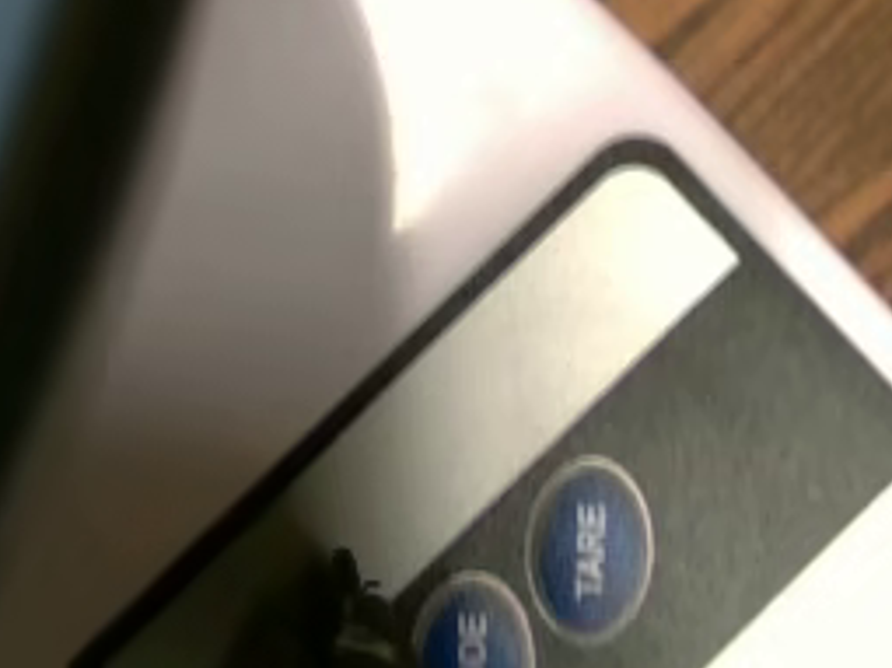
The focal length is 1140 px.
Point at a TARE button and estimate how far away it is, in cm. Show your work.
Pixel: (592, 519)
Edges: (591, 459), (591, 641)
Span in the image = 641 - 459 = 182 px
Real span ≈ 1.6 cm
Distance from the camera = focal length × real span / span in the image = 1140 × 1.6 / 182 = 10.0 cm
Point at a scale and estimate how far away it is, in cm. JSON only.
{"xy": [491, 351], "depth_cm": 9.8}
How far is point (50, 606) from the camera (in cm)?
9.7
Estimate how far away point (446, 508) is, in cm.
9.7
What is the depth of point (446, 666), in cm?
9.7
